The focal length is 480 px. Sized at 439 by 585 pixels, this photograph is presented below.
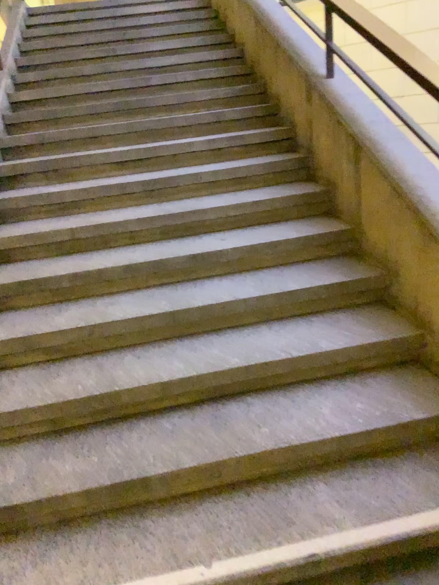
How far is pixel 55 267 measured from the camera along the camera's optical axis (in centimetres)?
239

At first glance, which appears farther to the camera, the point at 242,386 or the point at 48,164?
the point at 48,164

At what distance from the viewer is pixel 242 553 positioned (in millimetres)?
1462

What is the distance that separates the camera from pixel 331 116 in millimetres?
2543

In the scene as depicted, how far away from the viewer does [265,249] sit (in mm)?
2500

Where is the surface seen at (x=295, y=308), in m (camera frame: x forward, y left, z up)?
(2.26, -0.36, -0.10)

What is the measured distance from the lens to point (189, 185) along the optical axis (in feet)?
9.89

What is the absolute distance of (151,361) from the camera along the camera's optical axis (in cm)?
203

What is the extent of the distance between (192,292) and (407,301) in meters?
0.97

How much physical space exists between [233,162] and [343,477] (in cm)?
209

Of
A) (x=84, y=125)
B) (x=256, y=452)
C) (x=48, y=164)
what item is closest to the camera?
(x=256, y=452)

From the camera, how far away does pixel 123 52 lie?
4.33 meters

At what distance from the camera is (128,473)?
1.65m

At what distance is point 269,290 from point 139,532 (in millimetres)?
1137

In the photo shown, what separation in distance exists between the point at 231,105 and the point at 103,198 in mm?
1324

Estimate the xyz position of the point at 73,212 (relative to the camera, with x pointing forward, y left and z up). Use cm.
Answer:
(281, 84, 43)

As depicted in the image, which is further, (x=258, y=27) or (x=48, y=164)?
(x=258, y=27)

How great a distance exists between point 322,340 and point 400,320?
38 cm

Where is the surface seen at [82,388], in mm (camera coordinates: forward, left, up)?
(1886, 530, -399)

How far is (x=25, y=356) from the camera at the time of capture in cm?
212

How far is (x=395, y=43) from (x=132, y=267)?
154 centimetres

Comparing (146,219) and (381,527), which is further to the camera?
(146,219)

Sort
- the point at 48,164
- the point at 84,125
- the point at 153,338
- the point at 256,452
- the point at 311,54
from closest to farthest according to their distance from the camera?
the point at 256,452 < the point at 153,338 < the point at 311,54 < the point at 48,164 < the point at 84,125
